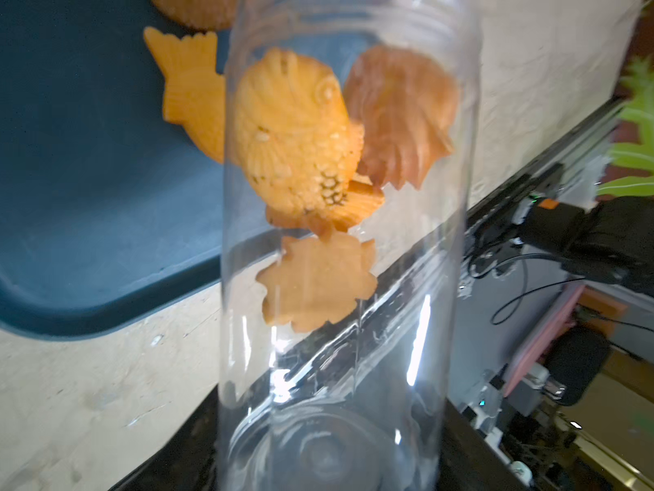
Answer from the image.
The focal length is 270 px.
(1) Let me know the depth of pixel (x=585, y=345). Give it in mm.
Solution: 1038 millimeters.
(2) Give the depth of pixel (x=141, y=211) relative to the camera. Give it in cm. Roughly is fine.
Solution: 14 centimeters.
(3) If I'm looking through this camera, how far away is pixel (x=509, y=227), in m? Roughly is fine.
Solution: 0.37 meters.
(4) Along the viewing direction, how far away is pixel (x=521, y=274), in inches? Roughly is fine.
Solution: 20 inches.
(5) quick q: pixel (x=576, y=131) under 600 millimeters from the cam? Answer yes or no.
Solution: Yes.
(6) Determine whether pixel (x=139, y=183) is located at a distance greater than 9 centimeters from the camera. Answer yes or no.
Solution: Yes.
